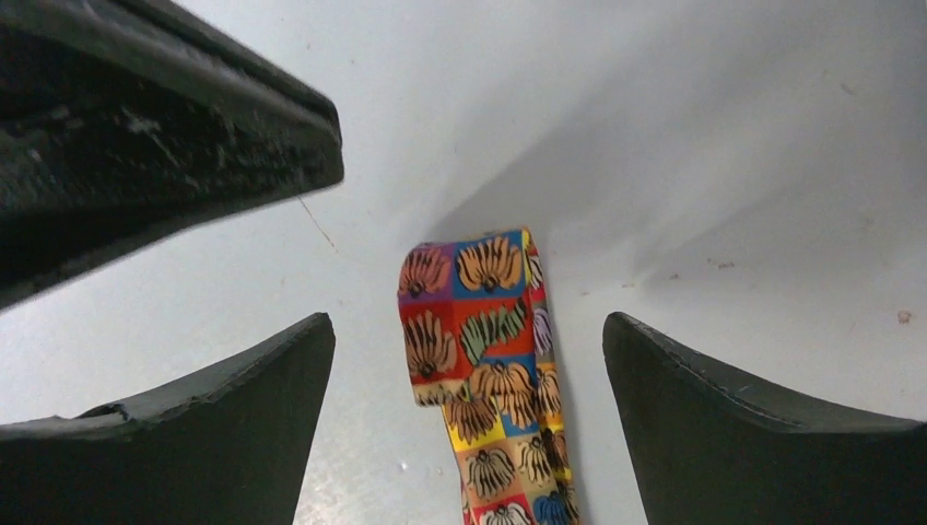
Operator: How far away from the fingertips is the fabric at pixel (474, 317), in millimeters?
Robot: 18
